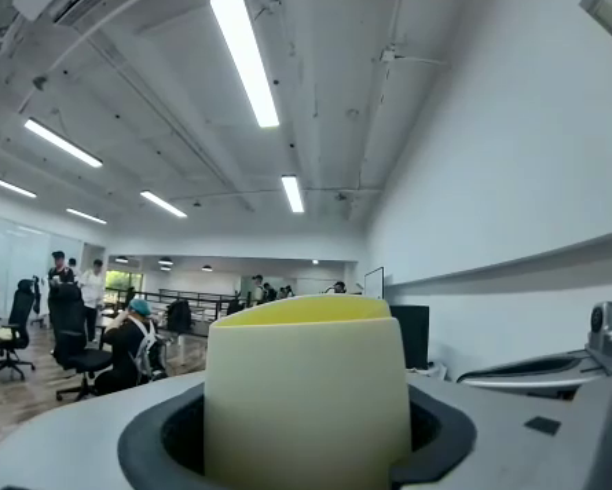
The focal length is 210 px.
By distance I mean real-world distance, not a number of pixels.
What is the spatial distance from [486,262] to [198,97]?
3181mm

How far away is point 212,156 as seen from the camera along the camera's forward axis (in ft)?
10.132

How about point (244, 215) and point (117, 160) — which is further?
point (244, 215)

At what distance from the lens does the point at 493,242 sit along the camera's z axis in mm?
967

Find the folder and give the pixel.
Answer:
(306, 424)

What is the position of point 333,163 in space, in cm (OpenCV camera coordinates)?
(43.1, -128.6, 316.5)

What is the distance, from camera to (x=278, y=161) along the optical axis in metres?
3.371

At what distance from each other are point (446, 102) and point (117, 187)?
247.20 inches

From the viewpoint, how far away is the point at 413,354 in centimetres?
130.4

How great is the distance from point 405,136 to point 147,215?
657.6cm

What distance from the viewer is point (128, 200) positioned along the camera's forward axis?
4583 mm

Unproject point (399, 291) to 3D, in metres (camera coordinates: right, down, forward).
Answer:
(1.327, 0.636, 2.752)

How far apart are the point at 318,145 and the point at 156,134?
2602 mm

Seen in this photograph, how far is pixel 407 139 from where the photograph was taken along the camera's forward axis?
2230mm

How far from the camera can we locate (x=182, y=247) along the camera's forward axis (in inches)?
198.12

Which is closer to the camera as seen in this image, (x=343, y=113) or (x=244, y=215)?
(x=343, y=113)

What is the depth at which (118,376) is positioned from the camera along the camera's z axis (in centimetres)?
123.1

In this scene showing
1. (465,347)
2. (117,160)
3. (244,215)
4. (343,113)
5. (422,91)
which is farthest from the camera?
(244,215)
